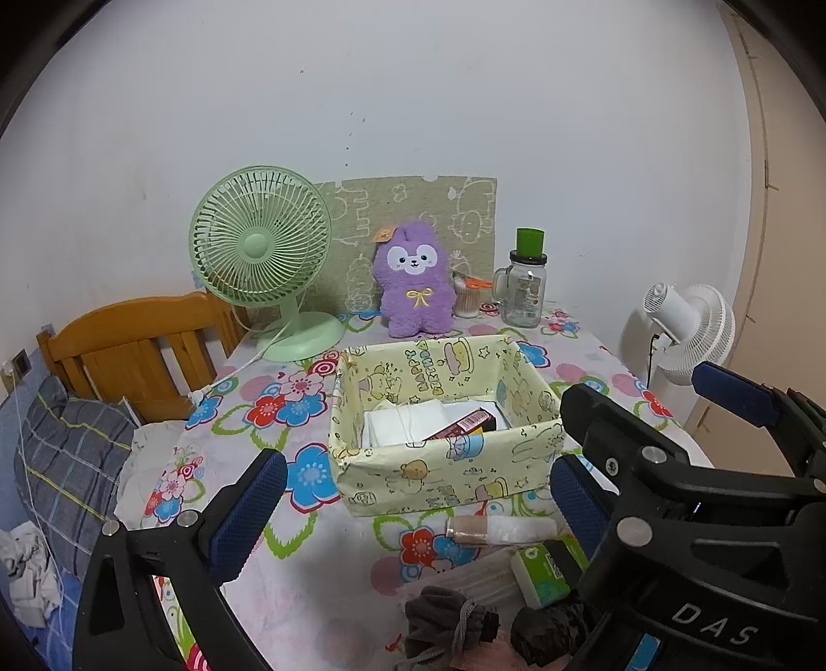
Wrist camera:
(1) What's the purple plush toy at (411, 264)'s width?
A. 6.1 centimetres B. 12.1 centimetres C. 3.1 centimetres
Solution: B
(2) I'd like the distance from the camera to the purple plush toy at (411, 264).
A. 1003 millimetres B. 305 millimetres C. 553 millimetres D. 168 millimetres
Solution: C
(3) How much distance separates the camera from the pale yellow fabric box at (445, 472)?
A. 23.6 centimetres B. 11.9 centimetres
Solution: A
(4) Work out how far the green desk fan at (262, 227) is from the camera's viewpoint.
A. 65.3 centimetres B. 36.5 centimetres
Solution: B
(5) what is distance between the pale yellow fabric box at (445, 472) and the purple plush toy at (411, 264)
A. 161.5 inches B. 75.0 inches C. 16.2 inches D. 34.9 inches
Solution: C
